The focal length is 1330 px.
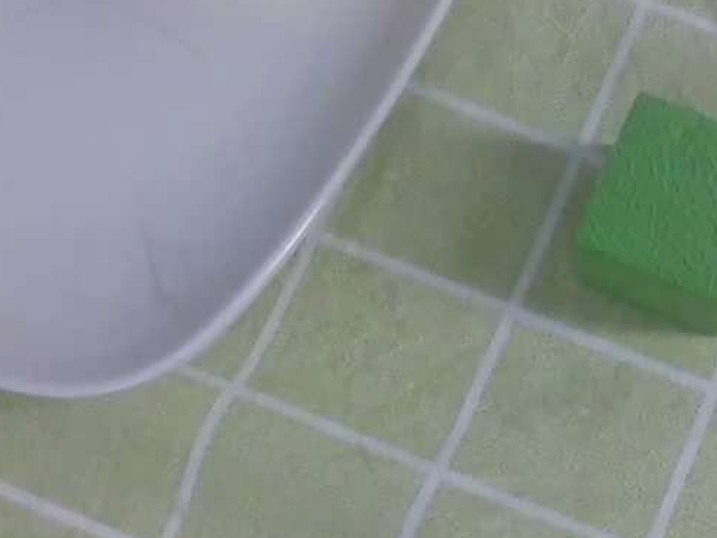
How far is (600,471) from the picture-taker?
285 mm

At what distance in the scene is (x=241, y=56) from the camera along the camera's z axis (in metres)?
0.321

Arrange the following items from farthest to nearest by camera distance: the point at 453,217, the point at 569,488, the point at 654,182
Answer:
1. the point at 453,217
2. the point at 569,488
3. the point at 654,182

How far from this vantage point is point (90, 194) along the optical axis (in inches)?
12.48

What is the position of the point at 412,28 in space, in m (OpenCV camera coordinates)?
(0.012, -0.054, 0.302)

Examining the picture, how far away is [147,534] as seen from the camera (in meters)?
0.299

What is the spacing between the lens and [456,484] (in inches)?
11.40

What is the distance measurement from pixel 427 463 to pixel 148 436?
0.203ft

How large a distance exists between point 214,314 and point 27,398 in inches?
2.25

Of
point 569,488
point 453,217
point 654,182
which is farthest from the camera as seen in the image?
point 453,217

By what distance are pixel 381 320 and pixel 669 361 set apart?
6.6cm

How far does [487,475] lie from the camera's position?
0.289m

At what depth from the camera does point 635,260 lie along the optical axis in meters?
0.260

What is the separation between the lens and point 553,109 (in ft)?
1.018

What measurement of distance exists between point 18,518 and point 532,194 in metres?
0.133

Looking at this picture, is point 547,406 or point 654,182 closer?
point 654,182

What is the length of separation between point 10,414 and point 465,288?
0.340 ft

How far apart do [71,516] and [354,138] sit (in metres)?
0.103

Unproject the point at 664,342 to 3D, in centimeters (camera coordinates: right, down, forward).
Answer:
(6.8, 1.6, 29.0)

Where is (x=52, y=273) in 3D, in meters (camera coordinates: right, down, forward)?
(-0.066, 0.001, 0.311)

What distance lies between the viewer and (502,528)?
285 millimetres

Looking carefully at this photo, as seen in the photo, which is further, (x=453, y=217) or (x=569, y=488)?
(x=453, y=217)
